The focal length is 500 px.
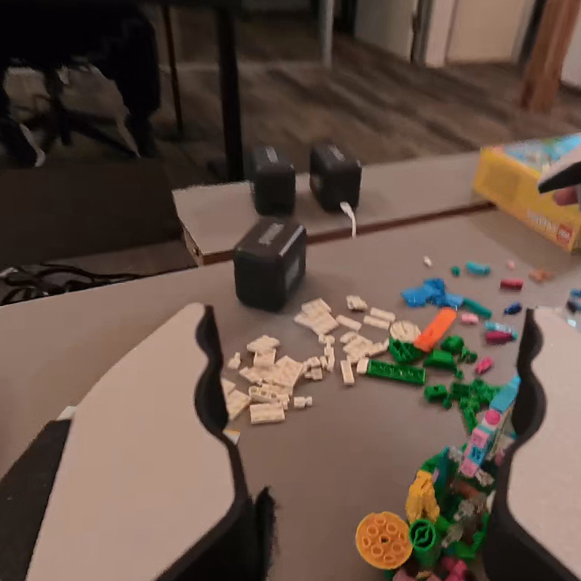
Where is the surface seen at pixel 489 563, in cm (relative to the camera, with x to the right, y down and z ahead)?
(3.1, 4.2, 6.9)

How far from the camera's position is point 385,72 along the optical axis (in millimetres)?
4202

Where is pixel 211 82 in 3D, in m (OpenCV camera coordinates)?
(-0.475, -1.360, 3.649)

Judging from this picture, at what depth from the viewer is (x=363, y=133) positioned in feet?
9.88

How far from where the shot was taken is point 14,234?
0.56 meters

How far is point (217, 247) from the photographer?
1.867 feet

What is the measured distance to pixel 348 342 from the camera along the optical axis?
43.8 centimetres

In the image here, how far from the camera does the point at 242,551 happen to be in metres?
0.07

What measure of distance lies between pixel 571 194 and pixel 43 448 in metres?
0.33

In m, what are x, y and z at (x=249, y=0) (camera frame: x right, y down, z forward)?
(-0.290, -2.483, 4.767)

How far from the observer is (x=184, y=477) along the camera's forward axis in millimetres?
77

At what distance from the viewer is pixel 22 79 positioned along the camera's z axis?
104.66 inches

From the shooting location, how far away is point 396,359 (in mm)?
418
